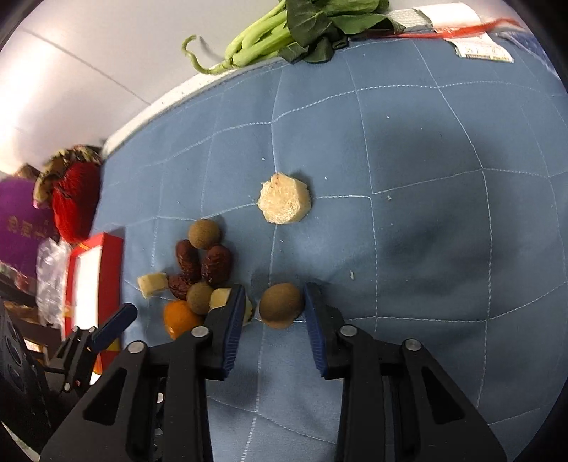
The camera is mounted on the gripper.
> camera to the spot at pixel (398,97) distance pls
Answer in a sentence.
The estimated depth of the spot at pixel (398,97) from the camera is 0.104 meters.
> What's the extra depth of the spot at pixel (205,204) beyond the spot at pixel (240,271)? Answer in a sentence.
How much farther the spot at pixel (205,204) is than the spot at pixel (240,271) from the camera: 0.027 meters.
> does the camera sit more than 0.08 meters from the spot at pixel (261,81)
Yes.
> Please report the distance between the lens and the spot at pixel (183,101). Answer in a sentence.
Looking through the camera, the spot at pixel (183,101) is about 0.230 meters away.
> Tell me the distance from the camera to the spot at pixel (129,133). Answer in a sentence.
The estimated depth of the spot at pixel (129,133) from the camera is 0.293 meters.
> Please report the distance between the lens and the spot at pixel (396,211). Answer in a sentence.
By my estimate, the spot at pixel (396,211) is 0.097 meters from the camera.
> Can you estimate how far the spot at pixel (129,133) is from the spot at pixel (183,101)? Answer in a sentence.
The real-world distance between the spot at pixel (183,101) and the spot at pixel (129,133) is approximately 0.149 meters.
